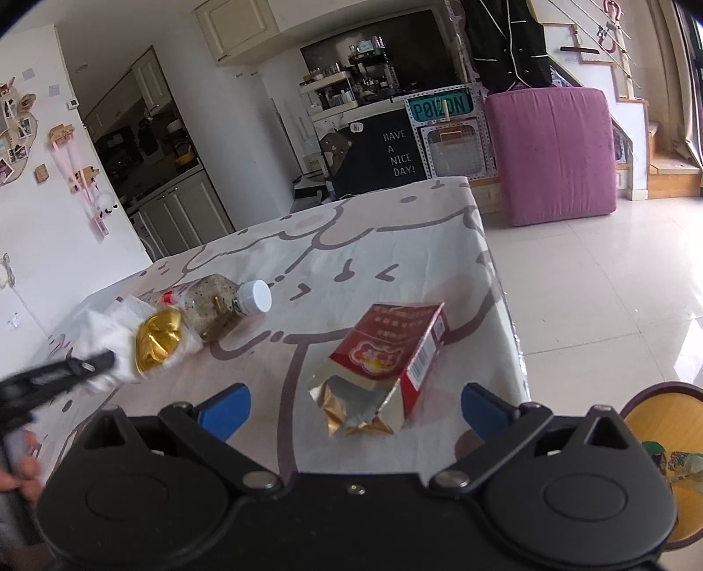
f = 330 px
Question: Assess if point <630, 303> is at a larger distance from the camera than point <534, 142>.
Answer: No

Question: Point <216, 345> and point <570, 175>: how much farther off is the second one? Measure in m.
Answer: 1.1

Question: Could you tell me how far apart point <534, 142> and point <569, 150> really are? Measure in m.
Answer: 0.2

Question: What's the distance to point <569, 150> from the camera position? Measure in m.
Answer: 1.3

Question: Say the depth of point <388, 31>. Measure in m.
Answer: 1.6

